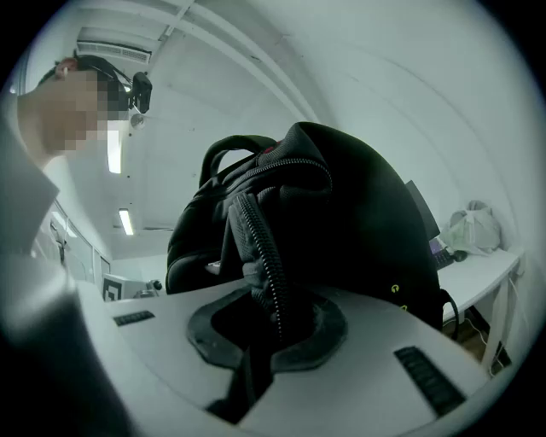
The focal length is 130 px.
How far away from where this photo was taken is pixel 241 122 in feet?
6.271

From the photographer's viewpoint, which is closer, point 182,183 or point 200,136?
point 200,136

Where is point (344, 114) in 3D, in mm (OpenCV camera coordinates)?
(949, -1358, 1331)

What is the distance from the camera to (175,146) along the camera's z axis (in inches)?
68.76

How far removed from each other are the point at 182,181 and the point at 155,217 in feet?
5.753

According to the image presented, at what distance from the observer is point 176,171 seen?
2.194 meters

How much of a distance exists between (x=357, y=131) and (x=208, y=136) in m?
2.348

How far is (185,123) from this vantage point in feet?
4.930

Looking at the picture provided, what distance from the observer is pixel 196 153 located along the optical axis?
2.077 meters

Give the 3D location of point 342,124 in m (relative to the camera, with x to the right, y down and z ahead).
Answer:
(1.106, -1.472, 1.657)

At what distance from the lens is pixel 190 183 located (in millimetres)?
2658

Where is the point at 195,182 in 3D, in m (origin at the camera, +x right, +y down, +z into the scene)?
(-1.822, -0.798, 2.712)

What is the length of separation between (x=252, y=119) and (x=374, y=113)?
1876 mm

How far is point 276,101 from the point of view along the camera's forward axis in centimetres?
174.9

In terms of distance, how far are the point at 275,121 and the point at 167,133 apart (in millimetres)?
1890

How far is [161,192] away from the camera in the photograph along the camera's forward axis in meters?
2.452

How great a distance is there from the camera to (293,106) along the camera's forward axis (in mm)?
1397

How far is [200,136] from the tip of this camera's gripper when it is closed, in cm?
254.6

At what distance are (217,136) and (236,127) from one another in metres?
0.379

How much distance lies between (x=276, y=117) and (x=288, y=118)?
0.852 feet

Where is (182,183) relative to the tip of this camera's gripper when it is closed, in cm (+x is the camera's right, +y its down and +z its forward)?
(-207.6, -79.6, 246.6)
